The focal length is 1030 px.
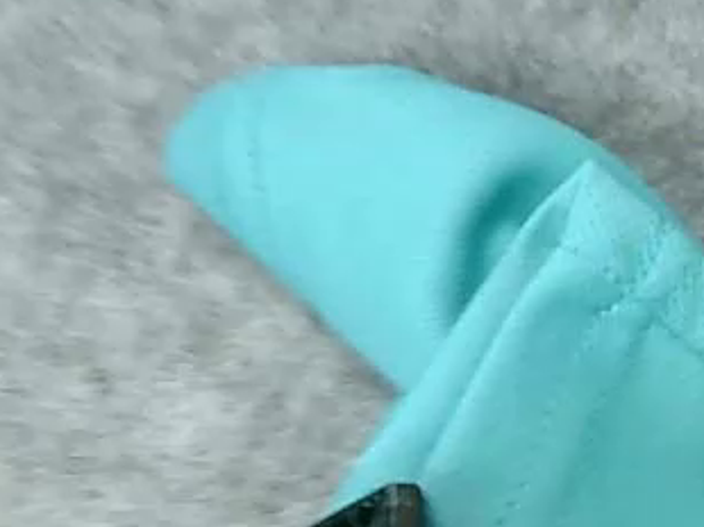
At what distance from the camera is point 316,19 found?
0.17 metres

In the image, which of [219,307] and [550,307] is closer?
[550,307]

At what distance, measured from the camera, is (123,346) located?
0.17 meters

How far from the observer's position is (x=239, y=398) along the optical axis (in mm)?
174

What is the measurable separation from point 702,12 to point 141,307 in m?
0.10

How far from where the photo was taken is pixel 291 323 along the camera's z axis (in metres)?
0.17

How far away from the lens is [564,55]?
0.16 meters

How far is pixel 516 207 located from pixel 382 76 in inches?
1.26

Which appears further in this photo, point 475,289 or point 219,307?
point 219,307

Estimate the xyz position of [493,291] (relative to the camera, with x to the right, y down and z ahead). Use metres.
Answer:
(0.017, 0.003, 0.126)

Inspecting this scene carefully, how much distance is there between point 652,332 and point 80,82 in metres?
0.10

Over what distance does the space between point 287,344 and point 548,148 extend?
62mm

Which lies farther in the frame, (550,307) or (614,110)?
(614,110)

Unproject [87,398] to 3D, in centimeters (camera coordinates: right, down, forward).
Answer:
(-4.4, 2.3, 17.6)

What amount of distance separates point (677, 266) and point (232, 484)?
85mm

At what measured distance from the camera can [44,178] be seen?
17.4 cm

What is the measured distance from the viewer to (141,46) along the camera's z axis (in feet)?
0.56

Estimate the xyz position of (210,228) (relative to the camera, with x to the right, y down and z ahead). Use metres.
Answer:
(-0.023, -0.006, 0.172)

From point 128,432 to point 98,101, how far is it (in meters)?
0.05

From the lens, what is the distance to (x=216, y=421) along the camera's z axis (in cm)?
17.4

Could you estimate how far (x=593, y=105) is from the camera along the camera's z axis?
16.3 centimetres
